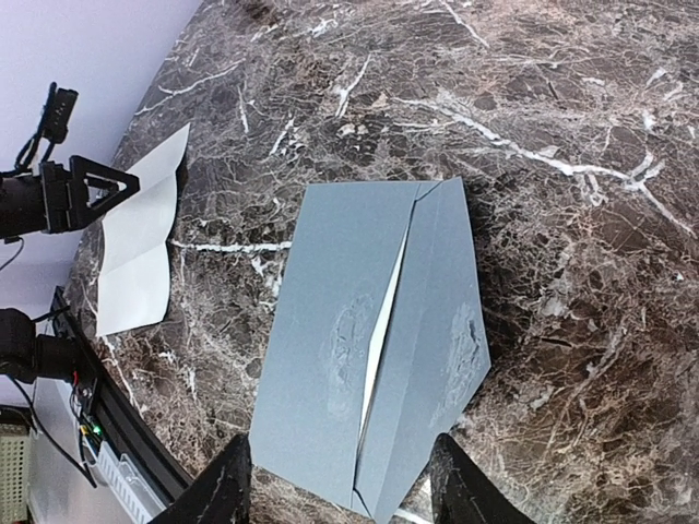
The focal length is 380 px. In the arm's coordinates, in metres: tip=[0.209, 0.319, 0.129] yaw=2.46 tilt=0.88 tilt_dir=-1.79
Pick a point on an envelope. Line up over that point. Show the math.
Envelope: at (377, 359)
Going straight down, the gripper lands at: (444, 412)
Gap right in the image ≈ -0.041 m
Gap up in the image ≈ 0.033 m
Image right, in the arm's axes = (cos(yaw), sin(yaw)) = (cos(2.46), sin(2.46)) = (-0.777, 0.630)
Image up, in the arm's axes = (-sin(yaw), cos(yaw)) = (-0.630, -0.777)
Move = gap right · image right + gap up · image up = -0.041 · (-0.777, 0.630) + 0.033 · (-0.630, -0.777) = (0.011, -0.051) m
Goal = tip + move = (0.209, 0.319) + (0.011, -0.051) = (0.220, 0.268) m
Distance to move = √(0.011² + (-0.051)²) = 0.052 m
Lined up before moving (within 0.02 m)? 0.052 ≥ 0.02, so no
